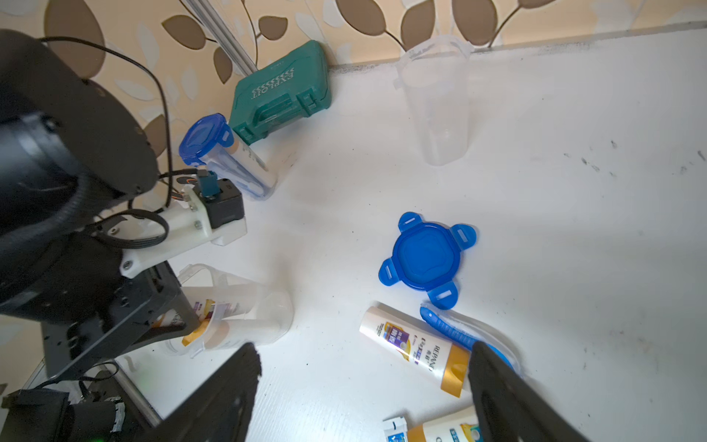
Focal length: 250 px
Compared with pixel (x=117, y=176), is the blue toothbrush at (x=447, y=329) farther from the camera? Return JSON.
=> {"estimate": true}
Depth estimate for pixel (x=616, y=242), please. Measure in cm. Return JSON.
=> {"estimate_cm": 26.0}
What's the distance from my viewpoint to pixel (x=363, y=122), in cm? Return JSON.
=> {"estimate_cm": 48.8}
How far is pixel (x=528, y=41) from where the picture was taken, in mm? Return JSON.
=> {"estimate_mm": 440}
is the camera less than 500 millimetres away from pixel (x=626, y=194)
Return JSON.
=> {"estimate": true}
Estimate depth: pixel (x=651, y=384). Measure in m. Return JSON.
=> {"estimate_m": 0.208}
